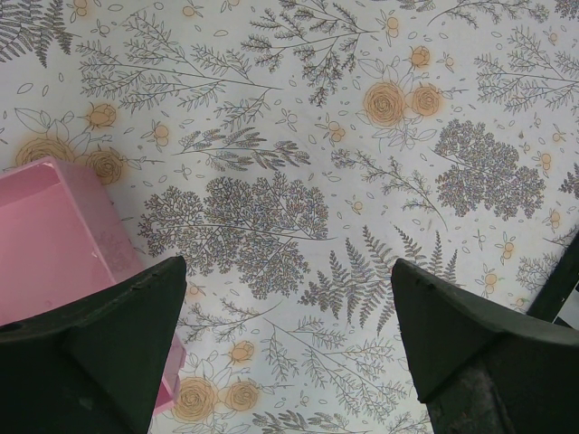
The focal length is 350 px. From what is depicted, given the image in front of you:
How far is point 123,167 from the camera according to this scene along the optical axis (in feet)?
0.900

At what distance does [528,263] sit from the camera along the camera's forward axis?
34.9 cm

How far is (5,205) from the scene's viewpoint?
0.258 meters

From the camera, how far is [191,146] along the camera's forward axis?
0.283 m

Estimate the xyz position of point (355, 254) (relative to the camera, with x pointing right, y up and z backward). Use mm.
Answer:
(57, -30, -314)

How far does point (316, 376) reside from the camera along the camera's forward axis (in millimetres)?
313

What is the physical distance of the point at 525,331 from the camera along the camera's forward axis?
7.0 centimetres

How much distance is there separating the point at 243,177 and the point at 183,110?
0.234ft

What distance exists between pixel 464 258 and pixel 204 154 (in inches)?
10.11

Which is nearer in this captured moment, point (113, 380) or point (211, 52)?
point (113, 380)

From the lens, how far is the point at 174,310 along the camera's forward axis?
0.449 ft

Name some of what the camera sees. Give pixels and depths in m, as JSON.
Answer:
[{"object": "pink box", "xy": [54, 235], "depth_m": 0.265}]

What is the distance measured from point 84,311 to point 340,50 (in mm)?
289

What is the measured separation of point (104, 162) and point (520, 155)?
376 millimetres

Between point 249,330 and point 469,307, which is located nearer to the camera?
point 469,307

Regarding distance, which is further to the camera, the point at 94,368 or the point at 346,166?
the point at 346,166

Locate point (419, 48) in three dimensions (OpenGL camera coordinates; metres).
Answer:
(0.116, 0.155, -0.315)

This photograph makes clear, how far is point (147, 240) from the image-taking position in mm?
281
